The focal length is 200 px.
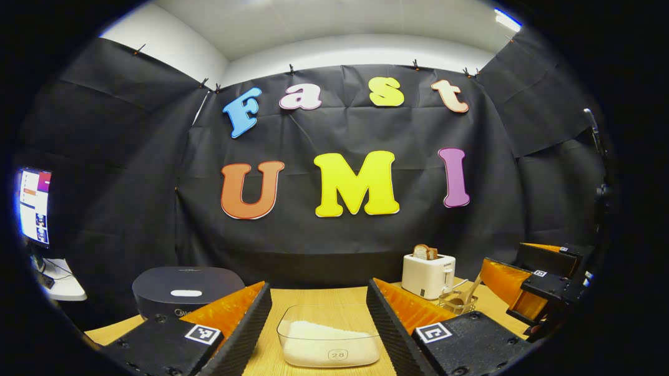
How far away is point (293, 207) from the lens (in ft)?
2.607

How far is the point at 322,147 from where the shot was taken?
84.9 cm

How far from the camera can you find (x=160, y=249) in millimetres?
632

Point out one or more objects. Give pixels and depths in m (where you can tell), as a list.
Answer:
- white toaster [428, 275]: 0.513 m
- wire chopstick holder [455, 302]

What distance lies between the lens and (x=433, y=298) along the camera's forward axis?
47.8 centimetres

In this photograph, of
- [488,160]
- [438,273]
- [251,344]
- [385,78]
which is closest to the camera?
[251,344]

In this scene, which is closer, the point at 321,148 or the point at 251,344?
the point at 251,344

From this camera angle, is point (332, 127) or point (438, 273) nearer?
point (438, 273)

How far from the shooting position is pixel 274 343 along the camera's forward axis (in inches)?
11.88

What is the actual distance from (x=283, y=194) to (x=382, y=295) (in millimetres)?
748

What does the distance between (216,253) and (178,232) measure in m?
0.262

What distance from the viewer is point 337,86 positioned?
0.927m

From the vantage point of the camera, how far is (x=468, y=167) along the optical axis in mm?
736

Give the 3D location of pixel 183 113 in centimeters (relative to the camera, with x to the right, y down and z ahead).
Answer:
(-87.7, -52.3, 83.5)

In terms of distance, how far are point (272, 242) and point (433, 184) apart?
0.717 m

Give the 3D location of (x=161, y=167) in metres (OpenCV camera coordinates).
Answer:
(-0.876, -0.141, 0.717)

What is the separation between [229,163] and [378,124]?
0.749 meters

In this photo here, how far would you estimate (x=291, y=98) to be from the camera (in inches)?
36.96
